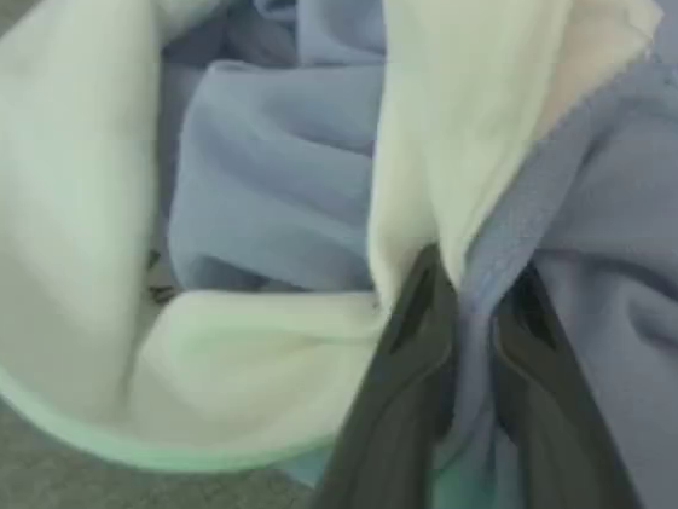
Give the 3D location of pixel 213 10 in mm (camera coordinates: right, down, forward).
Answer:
(-30, -58, 148)

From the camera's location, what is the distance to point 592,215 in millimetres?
104

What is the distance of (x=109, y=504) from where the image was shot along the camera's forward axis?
0.152 m

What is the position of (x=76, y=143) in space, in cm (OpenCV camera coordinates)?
(-5.0, -2.2, 13.1)

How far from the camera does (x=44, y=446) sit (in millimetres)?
156

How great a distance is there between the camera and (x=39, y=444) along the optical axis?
0.156 m

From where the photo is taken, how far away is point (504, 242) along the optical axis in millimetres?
90

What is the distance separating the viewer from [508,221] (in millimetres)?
90

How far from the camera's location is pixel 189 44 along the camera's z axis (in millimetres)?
152

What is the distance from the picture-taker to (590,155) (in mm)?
103

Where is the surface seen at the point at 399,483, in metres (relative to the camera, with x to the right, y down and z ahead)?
(0.006, 0.023, 0.065)

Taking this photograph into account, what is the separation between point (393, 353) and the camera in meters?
0.084
